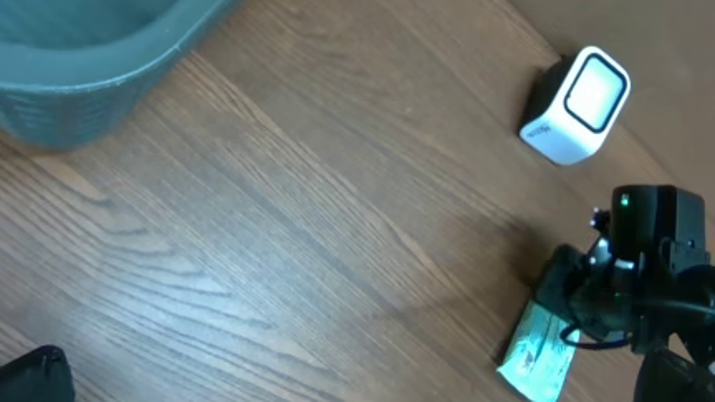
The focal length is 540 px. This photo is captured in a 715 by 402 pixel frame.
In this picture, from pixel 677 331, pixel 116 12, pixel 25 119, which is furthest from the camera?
pixel 116 12

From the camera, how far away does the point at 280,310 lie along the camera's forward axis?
0.508 metres

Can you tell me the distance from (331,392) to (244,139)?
0.258 meters

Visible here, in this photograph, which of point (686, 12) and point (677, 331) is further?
point (686, 12)

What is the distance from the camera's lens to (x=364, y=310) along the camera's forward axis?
54.7 centimetres

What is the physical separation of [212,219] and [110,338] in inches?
5.17

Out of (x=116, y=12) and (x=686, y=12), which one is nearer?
(x=116, y=12)

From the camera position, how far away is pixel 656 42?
67.5 centimetres

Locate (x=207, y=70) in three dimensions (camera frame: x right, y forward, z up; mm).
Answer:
(-147, 519, 128)

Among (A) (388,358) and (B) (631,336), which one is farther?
(A) (388,358)

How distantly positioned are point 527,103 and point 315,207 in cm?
33.9

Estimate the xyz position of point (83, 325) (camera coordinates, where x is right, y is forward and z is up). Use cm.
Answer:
(-22.3, 43.2, -10.1)

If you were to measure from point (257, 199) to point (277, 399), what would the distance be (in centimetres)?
18.6

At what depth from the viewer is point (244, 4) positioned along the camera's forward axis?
55.1 cm

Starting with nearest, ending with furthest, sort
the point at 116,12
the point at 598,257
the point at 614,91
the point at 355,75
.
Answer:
the point at 116,12
the point at 598,257
the point at 355,75
the point at 614,91

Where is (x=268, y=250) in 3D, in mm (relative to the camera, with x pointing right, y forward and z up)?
(-85, 513, -47)

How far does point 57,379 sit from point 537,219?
65.0cm

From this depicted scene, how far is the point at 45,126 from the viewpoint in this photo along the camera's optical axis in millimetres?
371

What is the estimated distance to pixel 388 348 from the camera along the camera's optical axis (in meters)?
0.550

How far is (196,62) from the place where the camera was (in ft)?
1.693

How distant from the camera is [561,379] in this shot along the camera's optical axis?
61.2 centimetres

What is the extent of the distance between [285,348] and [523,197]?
13.89 inches

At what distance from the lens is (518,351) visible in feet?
1.948
